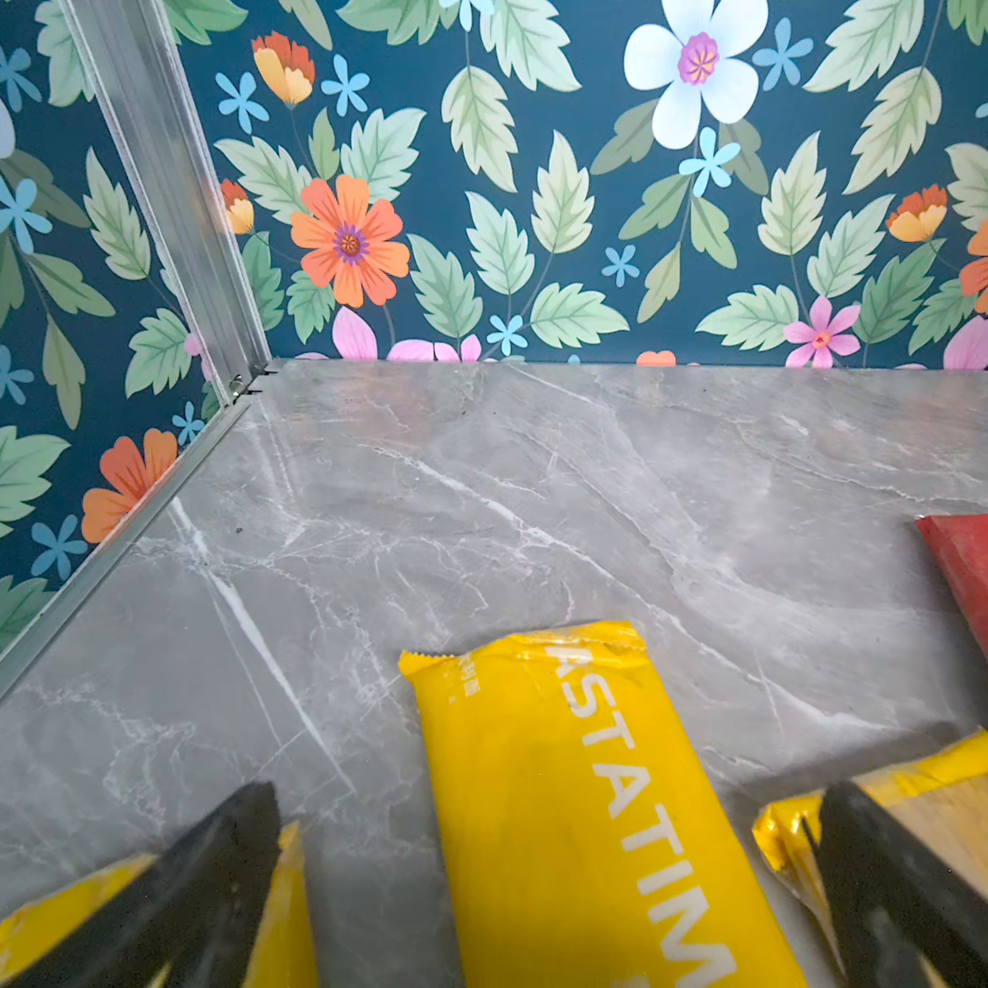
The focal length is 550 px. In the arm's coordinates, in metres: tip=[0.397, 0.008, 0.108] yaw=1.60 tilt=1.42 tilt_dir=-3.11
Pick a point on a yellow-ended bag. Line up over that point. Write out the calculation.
Yellow-ended bag: at (603, 879)
Spot straight below the gripper: (549, 966)
Gap right in the image ≈ 0.013 m
Gap up in the image ≈ 0.017 m
Image right, in the arm's axes = (cos(yaw), sin(yaw)) = (cos(1.60), sin(1.60)) = (-0.029, 1.000)
Image up, in the arm's axes = (-sin(yaw), cos(yaw)) = (-1.000, -0.029)
Move = gap right × image right + gap up × image up = 0.013 × (-0.029, 1.000) + 0.017 × (-1.000, -0.029) = (-0.017, 0.013) m
Target = tip + move = (0.397, 0.008) + (-0.017, 0.013) = (0.380, 0.021) m
Distance to move = √((-0.017)² + 0.013²) = 0.021 m
Lined up before moving (within 0.02 m)? 0.021 ≥ 0.02, so no
